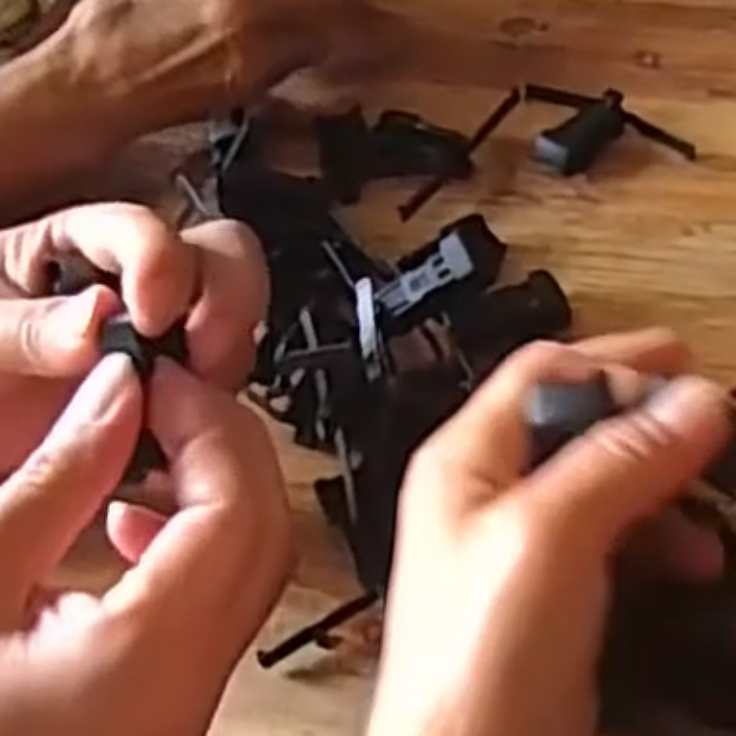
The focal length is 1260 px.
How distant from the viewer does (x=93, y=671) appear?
0.291 metres

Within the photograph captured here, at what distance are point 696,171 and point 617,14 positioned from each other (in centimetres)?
12.5

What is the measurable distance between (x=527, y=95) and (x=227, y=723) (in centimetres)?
29.7

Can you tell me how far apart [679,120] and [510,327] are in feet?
0.476

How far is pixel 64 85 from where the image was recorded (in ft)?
1.671

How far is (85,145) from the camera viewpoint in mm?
529

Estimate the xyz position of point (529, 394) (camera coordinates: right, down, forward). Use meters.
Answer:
(0.038, 0.006, 0.298)

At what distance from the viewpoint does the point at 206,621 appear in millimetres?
311

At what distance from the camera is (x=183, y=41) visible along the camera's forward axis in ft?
1.653

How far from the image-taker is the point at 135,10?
1.666 feet

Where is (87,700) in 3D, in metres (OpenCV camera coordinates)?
(-0.058, 0.069, 0.291)

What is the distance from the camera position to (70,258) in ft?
1.230

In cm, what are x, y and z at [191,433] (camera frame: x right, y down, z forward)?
(-4.3, 1.5, 32.8)

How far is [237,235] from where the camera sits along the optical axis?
37.2 cm

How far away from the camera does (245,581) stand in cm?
32.3

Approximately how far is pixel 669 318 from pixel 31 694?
261mm
